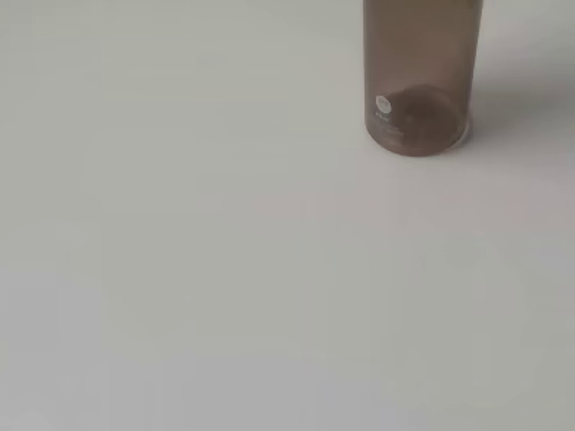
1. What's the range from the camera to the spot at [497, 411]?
16.2in
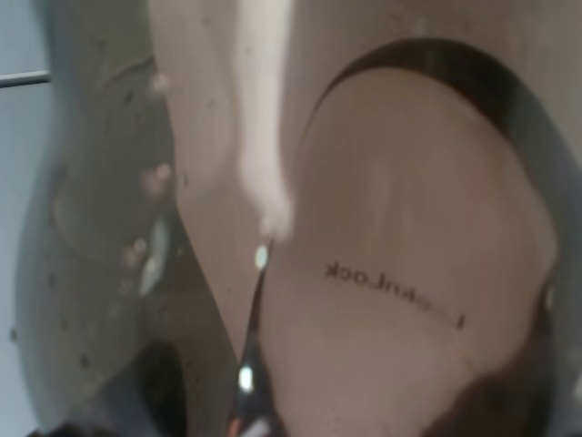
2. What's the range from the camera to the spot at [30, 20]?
17.2in
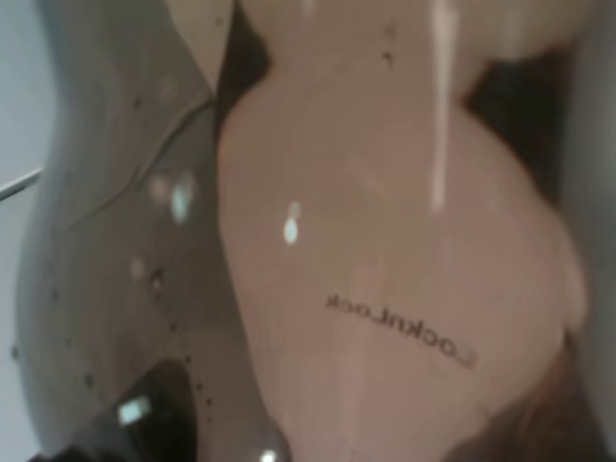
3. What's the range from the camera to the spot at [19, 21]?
18.0in
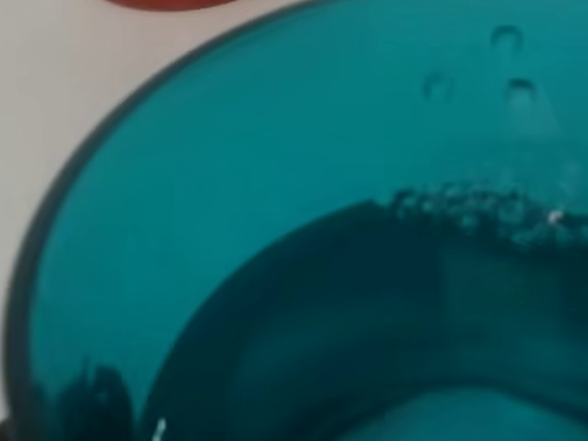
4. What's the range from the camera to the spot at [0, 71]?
11.6in
